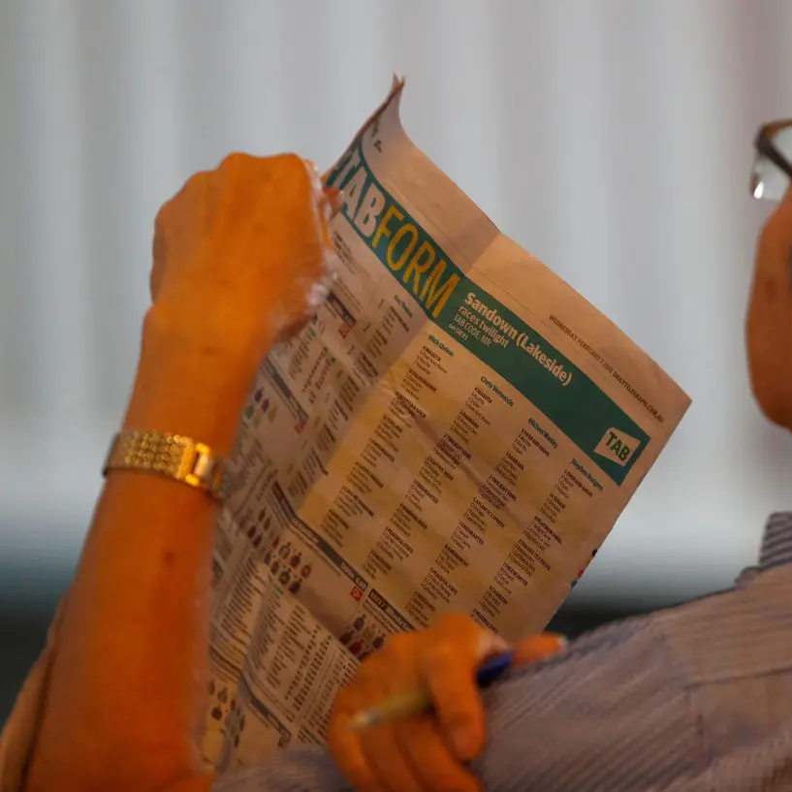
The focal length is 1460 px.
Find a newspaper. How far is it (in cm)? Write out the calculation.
Pixel: (418, 452)
Opposite edges: (227, 767), (518, 247)
Span in pixels = √((518 - 227)² + (767 - 247)²) = 596 px
Real span ≈ 37.9 cm
Depth = focal length × real span / span in pixels = 1460 × 37.9 / 596 = 92.8 cm
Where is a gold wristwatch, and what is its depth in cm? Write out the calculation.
Pixel: (169, 459)
Opposite edges: (112, 445), (223, 472)
Span in pixels = √((223 - 112)² + (472 - 445)²) = 114 px
Real span ≈ 6.3 cm
Depth = focal length × real span / span in pixels = 1460 × 6.3 / 114 = 80.7 cm
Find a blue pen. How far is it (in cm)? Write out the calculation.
Pixel: (424, 697)
Opposite edges: (348, 726), (513, 661)
Span in pixels = √((513 - 348)² + (726 - 661)²) = 177 px
Real span ≈ 9.0 cm
Depth = focal length × real span / span in pixels = 1460 × 9.0 / 177 = 74.2 cm
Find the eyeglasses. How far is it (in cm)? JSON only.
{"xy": [777, 156], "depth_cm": 80.3}
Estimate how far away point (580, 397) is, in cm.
93.6
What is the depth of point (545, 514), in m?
0.94
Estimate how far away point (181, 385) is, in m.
0.82
